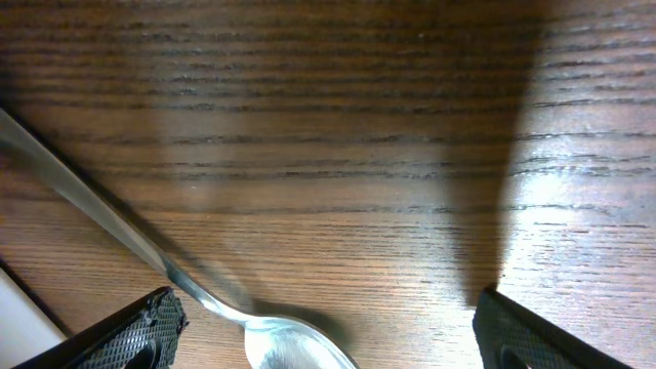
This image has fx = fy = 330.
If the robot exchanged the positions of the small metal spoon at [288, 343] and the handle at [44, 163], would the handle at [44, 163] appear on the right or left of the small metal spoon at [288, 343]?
Right.
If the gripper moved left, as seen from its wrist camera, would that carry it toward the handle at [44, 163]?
Yes.
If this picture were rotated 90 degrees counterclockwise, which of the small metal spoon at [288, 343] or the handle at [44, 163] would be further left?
The handle.
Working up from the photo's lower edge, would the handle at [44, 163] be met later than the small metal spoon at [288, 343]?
Yes.
